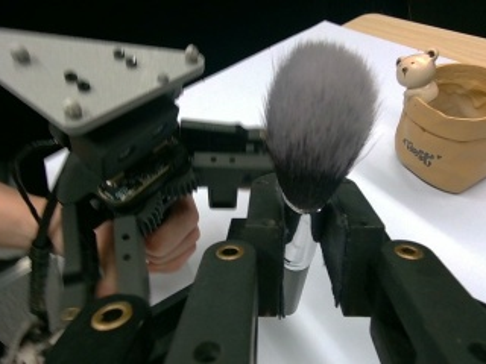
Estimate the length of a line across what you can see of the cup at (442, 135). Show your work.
Actual span: about 9.8 cm
Edges: (428, 183), (465, 64)
Span in pixels = sqrt((465 - 428)^2 + (183 - 64)^2) = 125 px
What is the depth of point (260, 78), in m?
0.484
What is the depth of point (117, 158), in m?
0.153
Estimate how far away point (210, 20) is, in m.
0.820
